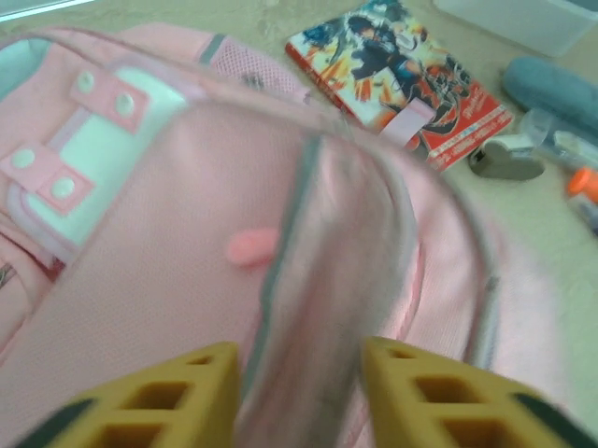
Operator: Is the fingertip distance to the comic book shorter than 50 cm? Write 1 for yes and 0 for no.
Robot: 1
